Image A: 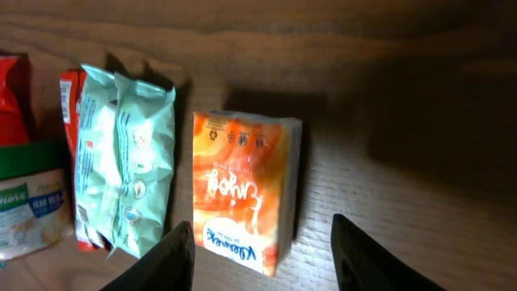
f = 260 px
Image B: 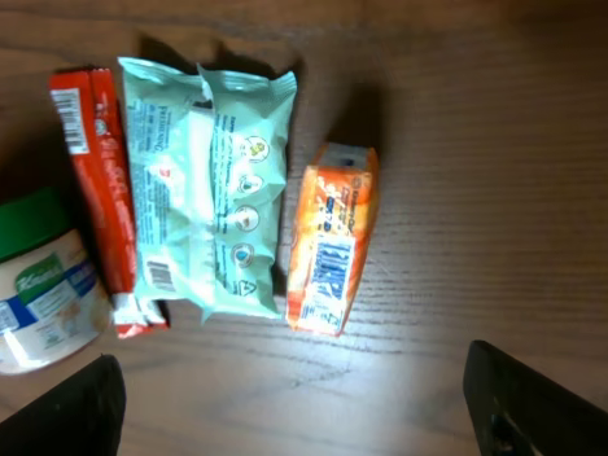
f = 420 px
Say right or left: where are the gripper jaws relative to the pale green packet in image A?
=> Right
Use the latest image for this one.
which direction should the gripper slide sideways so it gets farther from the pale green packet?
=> Right
